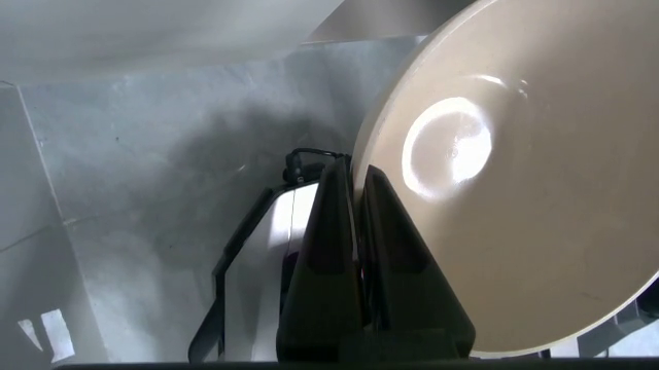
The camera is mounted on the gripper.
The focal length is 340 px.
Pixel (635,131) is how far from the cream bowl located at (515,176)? Approximately 5.3 centimetres.
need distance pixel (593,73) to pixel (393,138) Approximately 9.3 centimetres.
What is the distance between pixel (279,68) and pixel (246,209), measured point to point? Approximately 29.1 centimetres.
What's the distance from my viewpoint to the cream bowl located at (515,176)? Approximately 18.2 centimetres.
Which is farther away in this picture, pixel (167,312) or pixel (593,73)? Pixel (167,312).
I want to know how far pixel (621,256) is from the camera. Approximately 15.8 centimetres.
